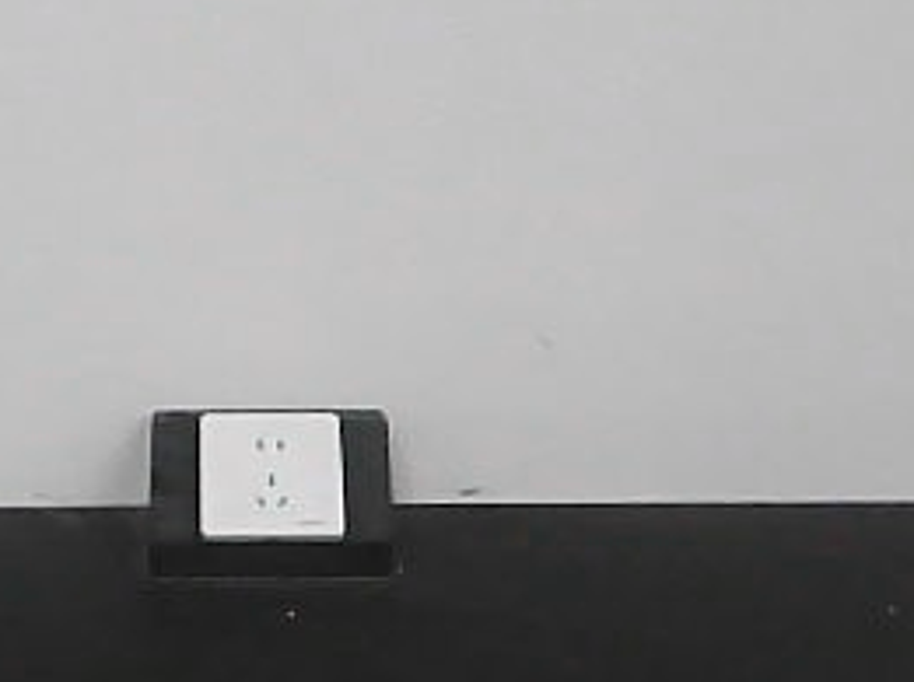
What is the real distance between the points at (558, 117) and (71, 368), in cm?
33.1
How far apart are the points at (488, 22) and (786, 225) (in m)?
0.22
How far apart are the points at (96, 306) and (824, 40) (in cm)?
45.6
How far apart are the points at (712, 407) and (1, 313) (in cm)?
44.7
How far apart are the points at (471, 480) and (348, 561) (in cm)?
12.5
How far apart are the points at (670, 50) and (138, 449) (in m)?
0.40
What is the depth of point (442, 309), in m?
1.05
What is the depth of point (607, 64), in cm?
99.3
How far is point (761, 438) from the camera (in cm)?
109.3
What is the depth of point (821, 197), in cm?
103.6
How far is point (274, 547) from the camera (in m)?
1.02
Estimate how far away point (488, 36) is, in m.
0.98
